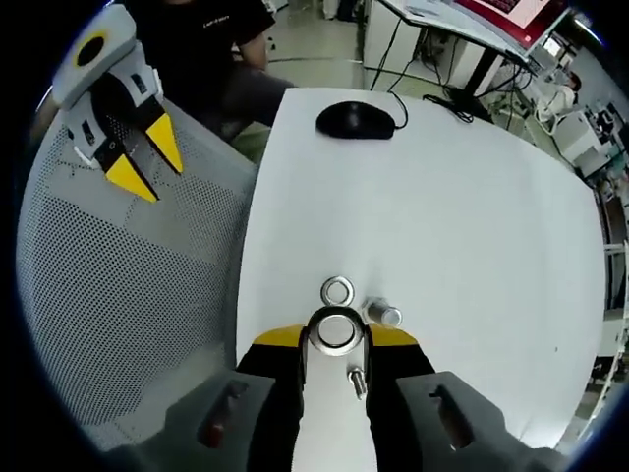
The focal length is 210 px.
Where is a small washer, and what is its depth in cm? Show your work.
Position in the image: (339, 279)
Opposite edges: (320, 291), (354, 291)
Size in the image = 354 - 320 = 34 px
Real size ≈ 3.6 cm
Depth = focal length · real size / size in the image = 210 · 3.6 / 34 = 22.2 cm
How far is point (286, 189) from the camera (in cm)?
25.3
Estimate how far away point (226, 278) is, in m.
0.244
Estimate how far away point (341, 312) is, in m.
0.127
